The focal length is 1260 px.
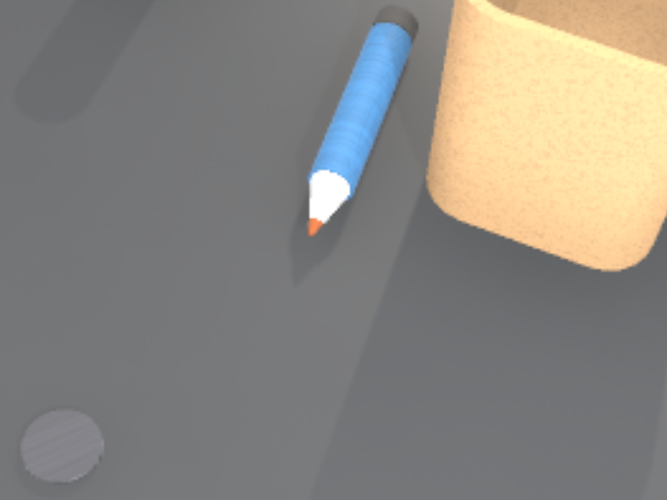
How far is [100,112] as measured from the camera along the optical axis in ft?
1.254

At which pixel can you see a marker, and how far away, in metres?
[361,112], 0.368 metres

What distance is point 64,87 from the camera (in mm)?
387

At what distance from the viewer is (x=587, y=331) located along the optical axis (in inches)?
13.60

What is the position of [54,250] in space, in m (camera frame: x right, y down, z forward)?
(-0.077, 0.000, 0.354)

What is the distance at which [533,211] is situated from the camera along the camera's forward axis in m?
0.348

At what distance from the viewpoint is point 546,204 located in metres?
0.344

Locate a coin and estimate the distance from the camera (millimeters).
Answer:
(62, 447), 318 millimeters

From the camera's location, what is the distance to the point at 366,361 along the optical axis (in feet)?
1.108

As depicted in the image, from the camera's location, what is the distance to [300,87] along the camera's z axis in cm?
39.1

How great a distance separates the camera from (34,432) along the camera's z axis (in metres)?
0.320
